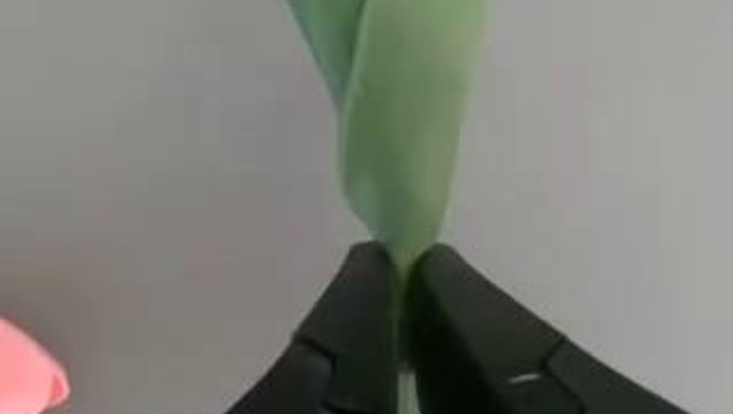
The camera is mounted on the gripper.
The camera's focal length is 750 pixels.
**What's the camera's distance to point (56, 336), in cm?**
About 17.6 cm.

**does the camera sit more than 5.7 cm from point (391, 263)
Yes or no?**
Yes.

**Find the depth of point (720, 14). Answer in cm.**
About 19.3 cm.

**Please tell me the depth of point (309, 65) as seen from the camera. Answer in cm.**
About 18.2 cm.

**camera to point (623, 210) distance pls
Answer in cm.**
About 19.2 cm.

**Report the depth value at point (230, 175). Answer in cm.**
About 17.9 cm.

